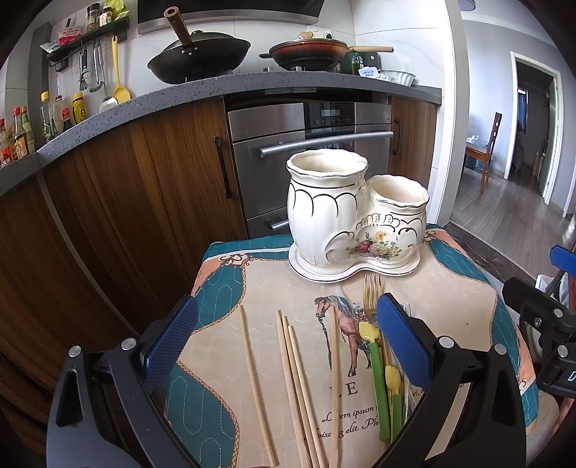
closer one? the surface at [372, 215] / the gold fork the surface at [372, 215]
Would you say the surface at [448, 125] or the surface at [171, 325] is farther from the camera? The surface at [448, 125] lies farther out.
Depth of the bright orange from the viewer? I don't see the bright orange anywhere in the frame.
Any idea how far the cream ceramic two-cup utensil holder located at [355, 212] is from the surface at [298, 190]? About 60 mm apart.
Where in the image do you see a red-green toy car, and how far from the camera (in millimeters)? I can't see the red-green toy car here.
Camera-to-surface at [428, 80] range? That's 724 mm.
